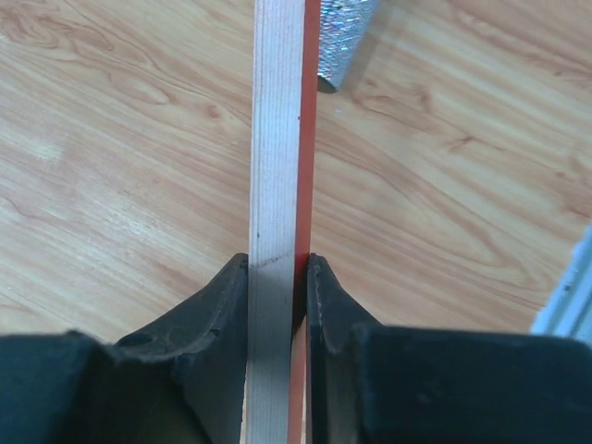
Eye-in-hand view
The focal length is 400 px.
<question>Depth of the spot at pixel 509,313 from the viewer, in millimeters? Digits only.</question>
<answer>273</answer>
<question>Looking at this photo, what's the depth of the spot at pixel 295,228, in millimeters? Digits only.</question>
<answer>123</answer>
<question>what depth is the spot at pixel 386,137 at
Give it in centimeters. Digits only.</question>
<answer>26.6</answer>
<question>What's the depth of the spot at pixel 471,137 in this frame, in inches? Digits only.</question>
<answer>10.5</answer>
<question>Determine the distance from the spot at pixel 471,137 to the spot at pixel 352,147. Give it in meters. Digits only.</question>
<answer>0.079</answer>
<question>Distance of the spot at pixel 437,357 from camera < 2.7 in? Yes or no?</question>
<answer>yes</answer>
